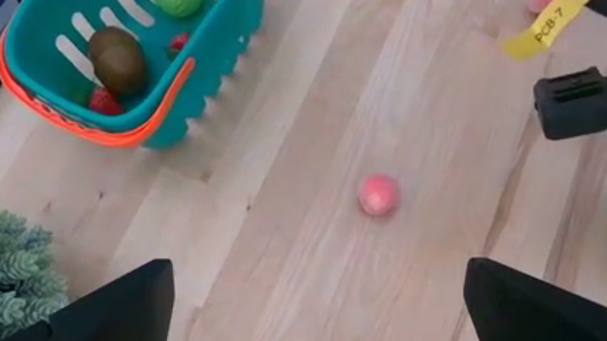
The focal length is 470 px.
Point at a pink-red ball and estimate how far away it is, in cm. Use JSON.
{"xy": [378, 196], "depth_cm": 37.1}
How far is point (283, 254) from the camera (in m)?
0.389
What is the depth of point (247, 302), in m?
0.381
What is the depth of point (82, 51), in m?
0.436
